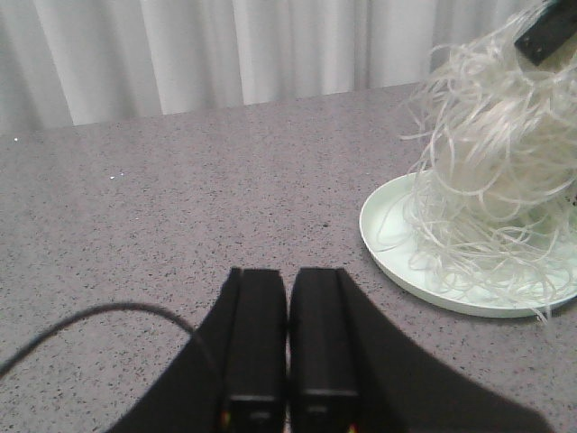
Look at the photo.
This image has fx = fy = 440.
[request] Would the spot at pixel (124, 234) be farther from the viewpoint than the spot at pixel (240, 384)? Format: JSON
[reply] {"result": true}
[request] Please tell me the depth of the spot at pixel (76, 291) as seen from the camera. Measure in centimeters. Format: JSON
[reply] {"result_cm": 36.4}
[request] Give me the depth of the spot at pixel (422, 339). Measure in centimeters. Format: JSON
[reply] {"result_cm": 29.9}
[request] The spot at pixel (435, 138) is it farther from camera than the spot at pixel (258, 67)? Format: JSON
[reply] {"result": false}
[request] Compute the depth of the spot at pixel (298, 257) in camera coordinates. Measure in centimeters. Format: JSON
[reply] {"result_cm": 37.9}
